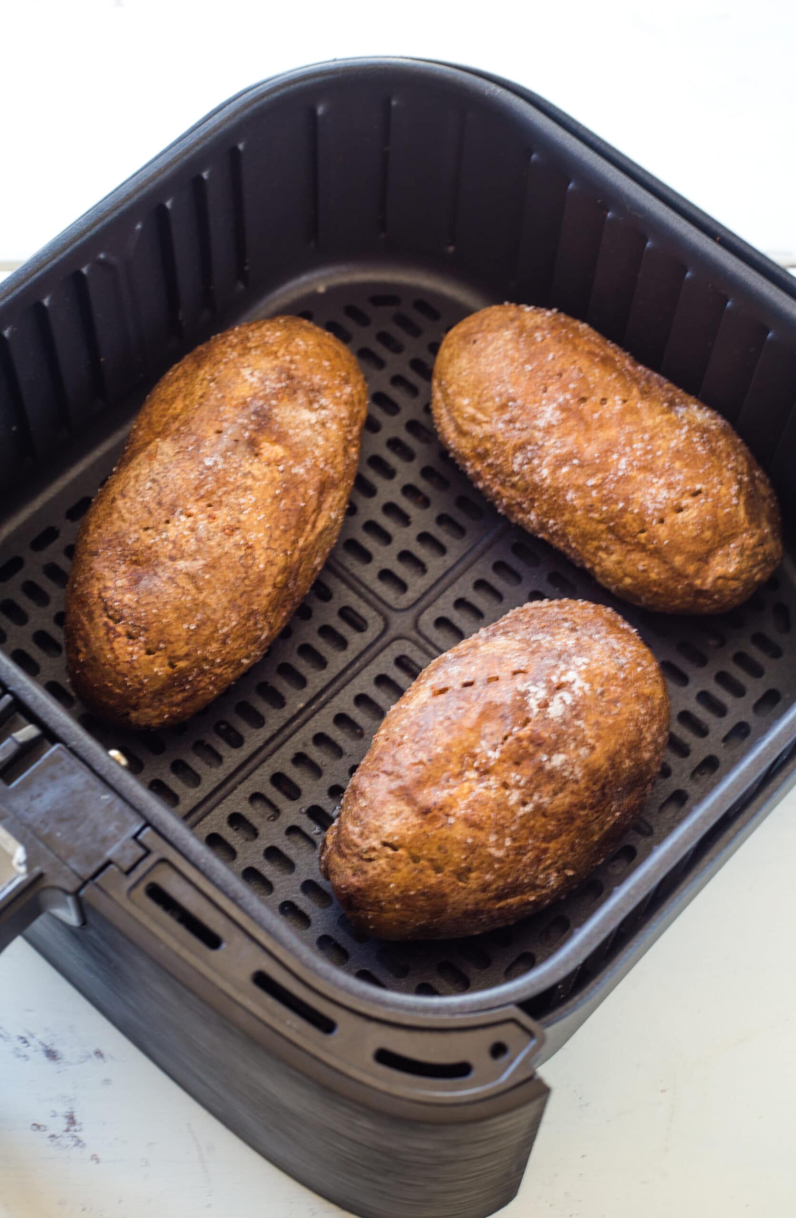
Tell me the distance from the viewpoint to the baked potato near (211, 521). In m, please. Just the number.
0.578
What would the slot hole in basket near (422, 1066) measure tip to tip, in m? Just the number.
0.024
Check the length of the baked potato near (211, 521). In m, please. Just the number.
0.129
